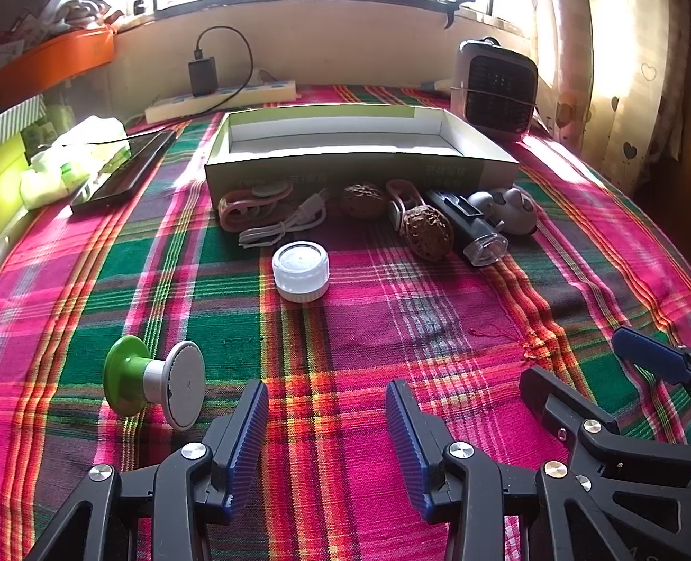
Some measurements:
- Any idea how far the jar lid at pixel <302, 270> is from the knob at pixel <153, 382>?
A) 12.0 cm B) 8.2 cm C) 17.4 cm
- B)
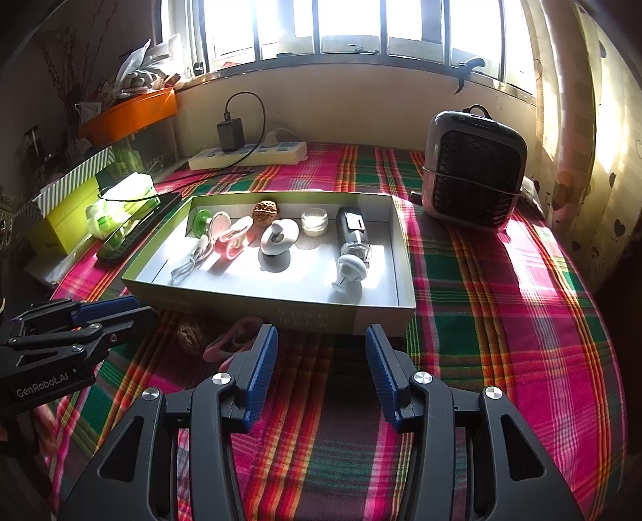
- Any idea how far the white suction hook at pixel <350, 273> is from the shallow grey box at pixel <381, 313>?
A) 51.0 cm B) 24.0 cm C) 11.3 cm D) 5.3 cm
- D)
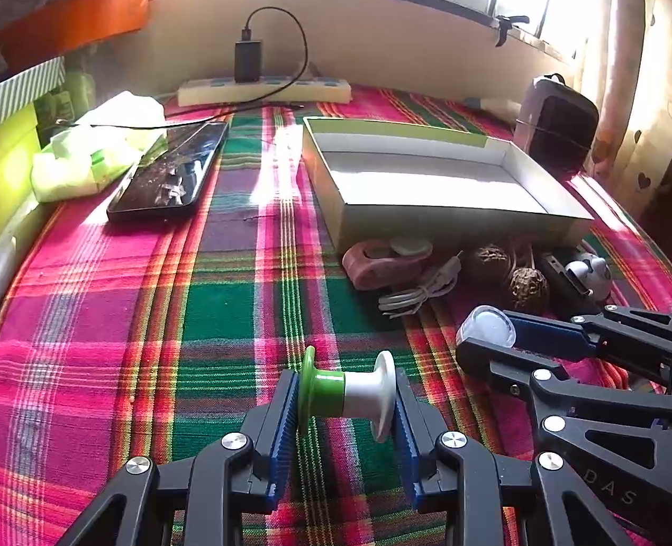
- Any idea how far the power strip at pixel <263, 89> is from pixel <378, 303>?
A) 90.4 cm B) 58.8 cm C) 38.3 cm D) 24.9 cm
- C)
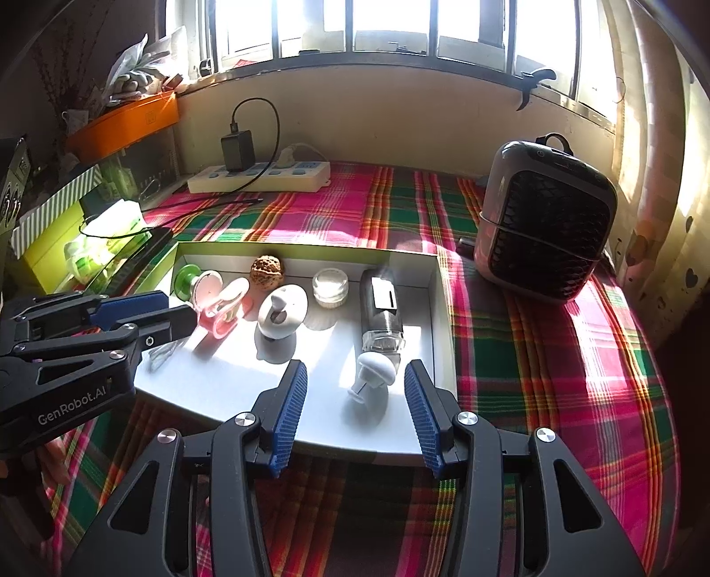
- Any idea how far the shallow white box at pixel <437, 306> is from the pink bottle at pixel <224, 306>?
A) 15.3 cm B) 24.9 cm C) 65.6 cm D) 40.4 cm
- A)
